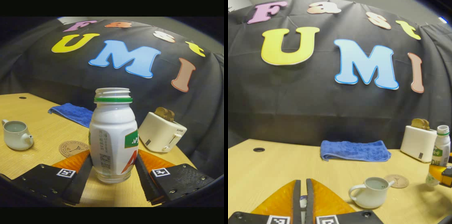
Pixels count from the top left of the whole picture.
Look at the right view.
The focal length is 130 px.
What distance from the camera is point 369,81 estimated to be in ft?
2.385

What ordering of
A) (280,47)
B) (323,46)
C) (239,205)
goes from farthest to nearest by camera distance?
1. (323,46)
2. (280,47)
3. (239,205)

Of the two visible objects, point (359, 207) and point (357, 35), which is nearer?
point (359, 207)

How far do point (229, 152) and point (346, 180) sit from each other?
517 millimetres

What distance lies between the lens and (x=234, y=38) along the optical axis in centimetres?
51.8

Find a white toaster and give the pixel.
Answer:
(419, 142)

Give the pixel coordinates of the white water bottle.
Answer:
(441, 150)

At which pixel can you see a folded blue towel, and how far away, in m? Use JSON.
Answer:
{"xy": [354, 150], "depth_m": 0.602}

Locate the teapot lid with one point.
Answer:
(303,202)

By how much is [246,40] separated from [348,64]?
66.6 cm

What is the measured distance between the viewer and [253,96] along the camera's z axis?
0.590 m

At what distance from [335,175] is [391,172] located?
0.232 meters

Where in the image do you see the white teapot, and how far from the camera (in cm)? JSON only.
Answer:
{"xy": [370, 193], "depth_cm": 23.3}

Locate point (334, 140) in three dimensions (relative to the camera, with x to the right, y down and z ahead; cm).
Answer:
(-2.7, 18.1, 70.6)

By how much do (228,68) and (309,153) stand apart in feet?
2.432

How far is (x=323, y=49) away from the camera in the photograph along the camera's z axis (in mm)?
692

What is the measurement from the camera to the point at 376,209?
0.747 ft

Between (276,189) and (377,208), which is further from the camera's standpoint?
(276,189)

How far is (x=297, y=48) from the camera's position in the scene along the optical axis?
648 mm

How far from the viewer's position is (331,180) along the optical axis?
1.186 feet

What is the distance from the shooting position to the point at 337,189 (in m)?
0.315

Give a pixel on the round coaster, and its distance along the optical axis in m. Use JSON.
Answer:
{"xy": [397, 180], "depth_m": 0.368}

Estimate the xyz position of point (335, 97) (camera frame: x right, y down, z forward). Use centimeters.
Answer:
(-2.2, -9.0, 69.3)
